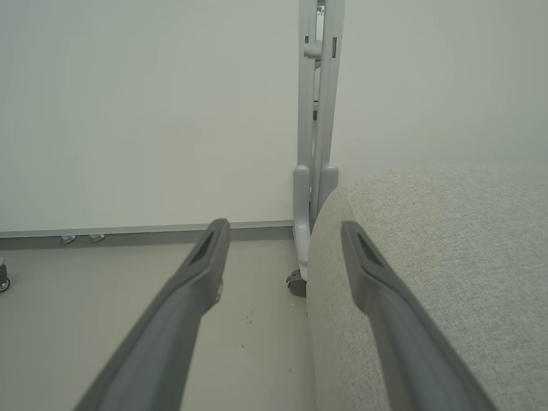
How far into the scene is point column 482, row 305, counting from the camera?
Approx. 7.6 in.

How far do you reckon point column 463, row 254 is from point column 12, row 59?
Approx. 31.6 in.

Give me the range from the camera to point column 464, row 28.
Approx. 20.7 in.

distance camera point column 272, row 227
Approx. 32.9 in.

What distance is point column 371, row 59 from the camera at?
Approx. 21.8 in.

